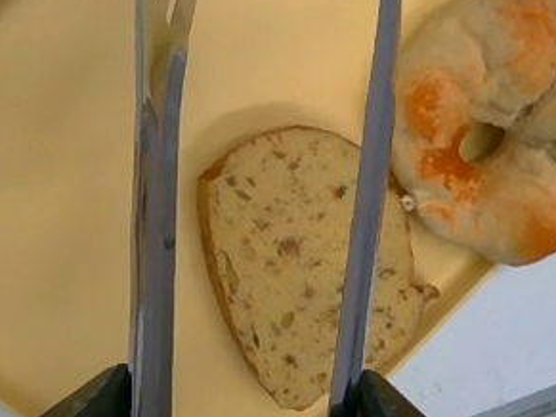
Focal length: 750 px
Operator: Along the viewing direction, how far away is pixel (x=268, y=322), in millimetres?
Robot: approximately 292 mm
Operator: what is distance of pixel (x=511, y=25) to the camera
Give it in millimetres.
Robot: approximately 278 mm
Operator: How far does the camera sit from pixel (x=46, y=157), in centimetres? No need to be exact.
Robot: approximately 27 cm
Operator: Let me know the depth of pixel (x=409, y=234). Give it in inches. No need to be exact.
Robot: approximately 12 in
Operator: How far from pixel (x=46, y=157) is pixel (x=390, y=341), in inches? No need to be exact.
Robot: approximately 6 in
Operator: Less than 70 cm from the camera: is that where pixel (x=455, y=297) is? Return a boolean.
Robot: true
